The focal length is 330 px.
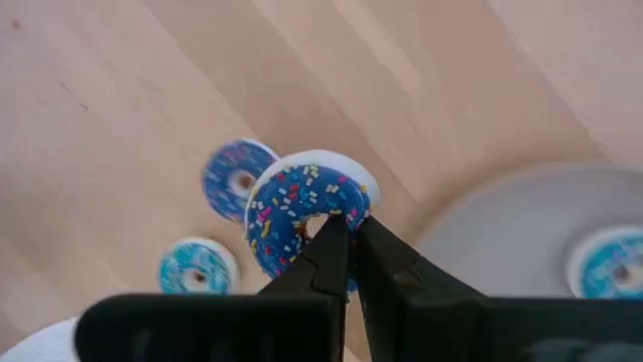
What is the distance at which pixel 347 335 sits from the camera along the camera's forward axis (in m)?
0.212

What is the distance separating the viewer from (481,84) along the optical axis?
0.176m

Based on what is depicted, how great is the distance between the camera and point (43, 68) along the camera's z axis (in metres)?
0.202

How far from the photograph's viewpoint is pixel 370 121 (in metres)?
0.186

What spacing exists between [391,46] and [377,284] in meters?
0.142

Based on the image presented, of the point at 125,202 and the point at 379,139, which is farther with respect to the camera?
the point at 125,202

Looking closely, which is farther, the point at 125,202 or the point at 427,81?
the point at 125,202

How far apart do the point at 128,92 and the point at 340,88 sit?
5.12 inches

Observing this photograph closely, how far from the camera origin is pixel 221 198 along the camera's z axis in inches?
7.49

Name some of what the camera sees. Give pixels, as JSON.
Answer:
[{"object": "tiny dark-blue sprinkled ring donut", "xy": [301, 209]}]

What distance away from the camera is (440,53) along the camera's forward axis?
6.93 inches

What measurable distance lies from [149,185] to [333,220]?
0.158m

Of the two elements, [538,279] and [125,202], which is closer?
[538,279]

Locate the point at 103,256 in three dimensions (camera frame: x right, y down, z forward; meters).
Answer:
(-0.148, 0.052, 0.220)

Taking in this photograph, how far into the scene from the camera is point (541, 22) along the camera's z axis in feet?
0.551

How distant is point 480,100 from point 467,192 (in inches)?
2.04

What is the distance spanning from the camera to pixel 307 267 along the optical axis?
0.067 metres

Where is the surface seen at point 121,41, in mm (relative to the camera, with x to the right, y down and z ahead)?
(-120, -84, 193)
